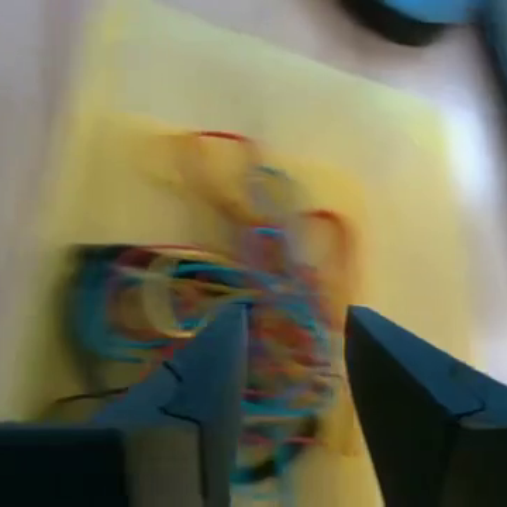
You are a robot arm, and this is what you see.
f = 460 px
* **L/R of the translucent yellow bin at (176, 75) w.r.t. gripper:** Left.
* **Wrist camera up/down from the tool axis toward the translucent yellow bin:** Up.
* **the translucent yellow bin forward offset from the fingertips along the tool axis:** 148 mm.
